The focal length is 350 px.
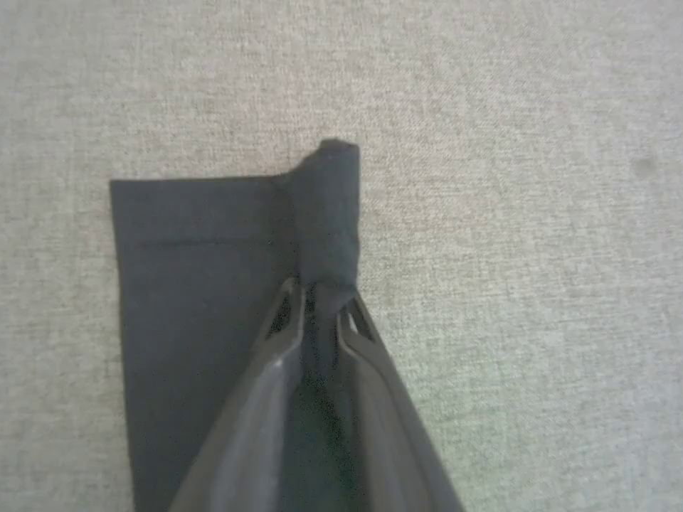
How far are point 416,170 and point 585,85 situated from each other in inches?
3.15

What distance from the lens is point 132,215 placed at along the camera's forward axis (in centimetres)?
9.2

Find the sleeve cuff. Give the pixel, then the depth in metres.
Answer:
(201, 210), 0.096 metres

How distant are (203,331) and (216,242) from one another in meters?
0.03

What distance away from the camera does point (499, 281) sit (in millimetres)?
116

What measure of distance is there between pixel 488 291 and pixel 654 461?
8.2 cm

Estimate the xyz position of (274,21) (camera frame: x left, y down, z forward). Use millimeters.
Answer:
(23, -80, 115)

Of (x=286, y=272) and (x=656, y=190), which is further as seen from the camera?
(x=656, y=190)

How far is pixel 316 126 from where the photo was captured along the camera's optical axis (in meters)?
0.11

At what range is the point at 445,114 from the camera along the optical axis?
0.400 ft

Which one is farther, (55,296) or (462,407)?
(462,407)

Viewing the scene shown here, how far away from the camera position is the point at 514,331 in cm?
11.5

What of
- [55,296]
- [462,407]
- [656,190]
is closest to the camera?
[55,296]

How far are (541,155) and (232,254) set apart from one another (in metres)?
0.11

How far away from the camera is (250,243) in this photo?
9.8 cm

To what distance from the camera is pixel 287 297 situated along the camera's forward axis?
9.0 cm

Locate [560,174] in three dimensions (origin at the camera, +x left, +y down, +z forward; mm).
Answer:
(-76, -28, 128)

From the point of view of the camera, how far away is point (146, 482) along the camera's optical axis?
0.269 feet
